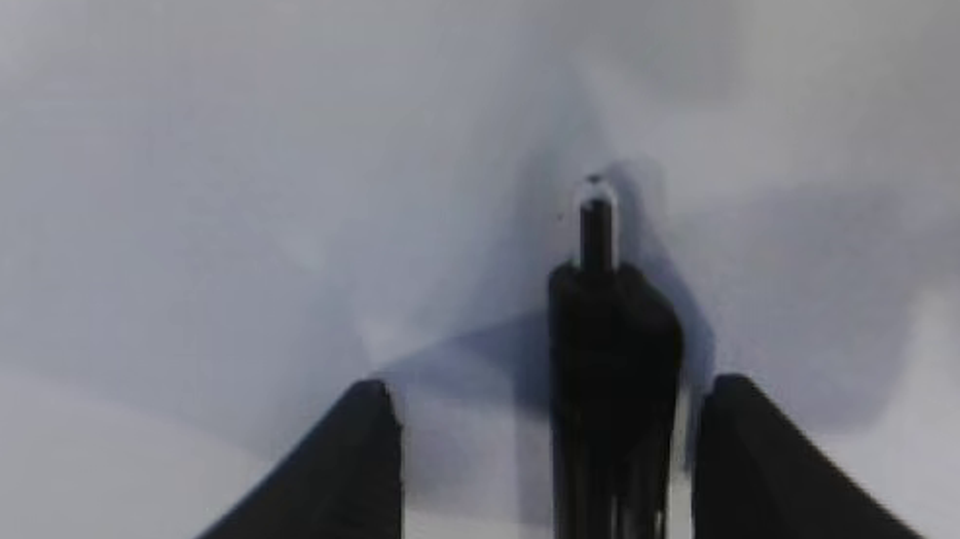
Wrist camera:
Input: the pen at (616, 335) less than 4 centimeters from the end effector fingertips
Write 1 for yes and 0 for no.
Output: 1
